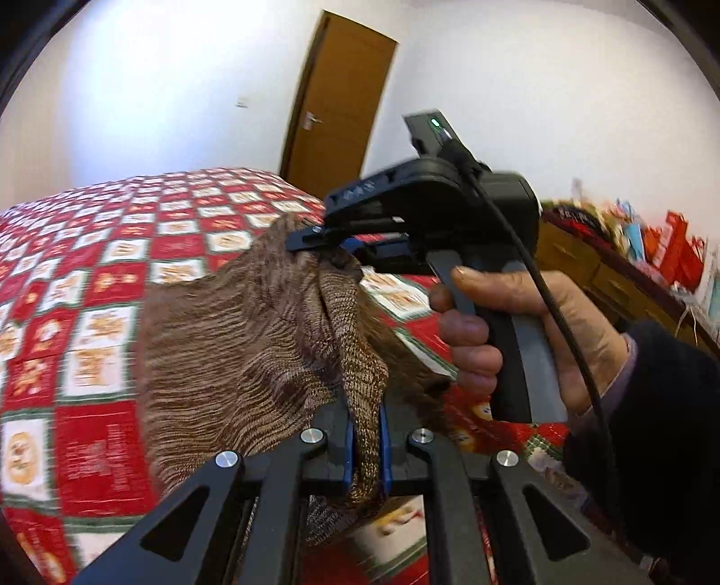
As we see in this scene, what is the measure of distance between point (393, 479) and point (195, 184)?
910mm

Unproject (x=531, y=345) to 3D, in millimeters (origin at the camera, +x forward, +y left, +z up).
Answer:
(131, -92, -19)

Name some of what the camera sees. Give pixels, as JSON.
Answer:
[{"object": "cluttered wooden sideboard", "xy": [608, 275]}]

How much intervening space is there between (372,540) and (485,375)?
0.116m

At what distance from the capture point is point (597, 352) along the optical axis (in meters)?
0.115

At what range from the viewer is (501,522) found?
45 millimetres

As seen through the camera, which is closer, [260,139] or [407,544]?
[407,544]

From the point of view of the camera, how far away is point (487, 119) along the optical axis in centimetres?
123.0

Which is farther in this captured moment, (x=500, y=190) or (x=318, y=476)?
(x=500, y=190)

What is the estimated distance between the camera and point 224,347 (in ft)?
0.577

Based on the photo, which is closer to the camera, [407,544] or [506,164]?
[407,544]

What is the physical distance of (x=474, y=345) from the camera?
5.60 inches

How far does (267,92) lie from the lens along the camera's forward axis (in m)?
1.468

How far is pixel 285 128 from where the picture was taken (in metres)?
1.743

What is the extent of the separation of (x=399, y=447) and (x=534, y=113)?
1.716 metres

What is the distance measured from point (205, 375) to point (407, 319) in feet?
0.705

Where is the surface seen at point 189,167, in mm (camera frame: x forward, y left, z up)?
(1453, 1203, 990)

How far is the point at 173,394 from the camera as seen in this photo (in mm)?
136
